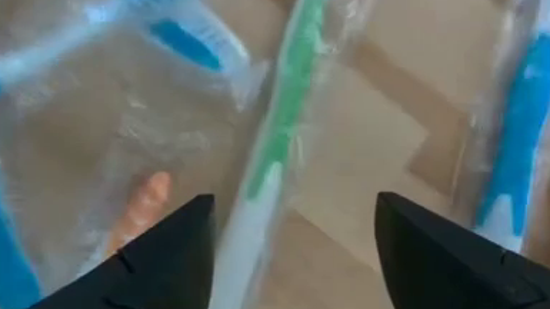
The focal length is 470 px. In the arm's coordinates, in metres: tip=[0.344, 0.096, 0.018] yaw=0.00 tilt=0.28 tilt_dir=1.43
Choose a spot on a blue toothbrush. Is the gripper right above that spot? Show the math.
Blue toothbrush: at (500, 222)
Going straight down, the gripper lands at: (292, 194)
Error right in the picture ≈ 0.062 m
Error up in the picture ≈ -0.008 m
Picture right, in the arm's axes = (cos(yaw), sin(yaw)) = (cos(0.00), sin(0.00)) = (1.000, 0.000)
Picture up, in the arm's axes = (-sin(yaw), cos(yaw)) = (0.000, 1.000)
Move = error right × picture right + error up × picture up = 0.062 × (1.000, 0.000) + (-0.008) × (0.000, 1.000) = (0.062, -0.008) m
Goal = tip + move = (0.344, 0.096) + (0.062, -0.008) = (0.406, 0.088) m
Distance to move = √(0.062² + (-0.008)²) = 0.063 m
Lined up (within 0.02 m)? 0.063 ≥ 0.02, so no
